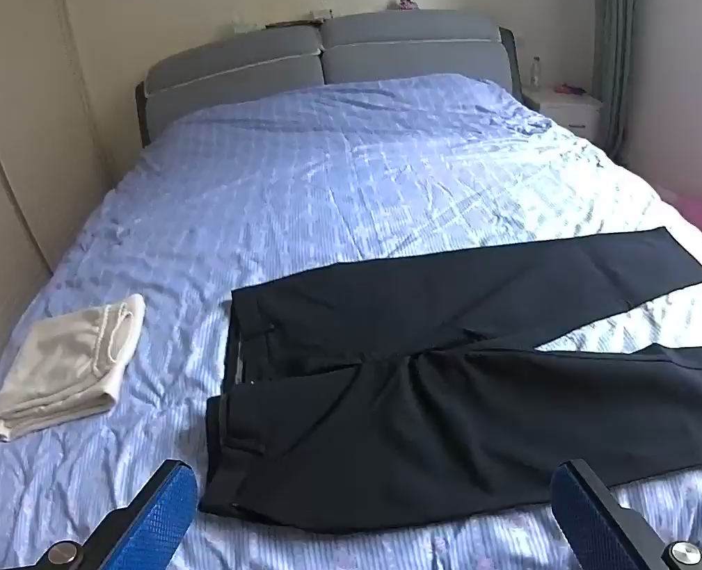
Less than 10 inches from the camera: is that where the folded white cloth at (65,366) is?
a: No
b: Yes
a: No
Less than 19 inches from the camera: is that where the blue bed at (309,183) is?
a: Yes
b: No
b: No
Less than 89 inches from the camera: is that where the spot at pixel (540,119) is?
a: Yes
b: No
a: Yes
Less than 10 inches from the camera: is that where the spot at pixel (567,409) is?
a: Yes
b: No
b: No
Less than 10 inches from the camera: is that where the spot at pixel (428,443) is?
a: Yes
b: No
b: No
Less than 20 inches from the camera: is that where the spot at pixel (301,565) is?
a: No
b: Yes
b: Yes
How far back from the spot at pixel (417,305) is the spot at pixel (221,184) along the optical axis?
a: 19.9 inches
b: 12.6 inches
a: 19.9 inches
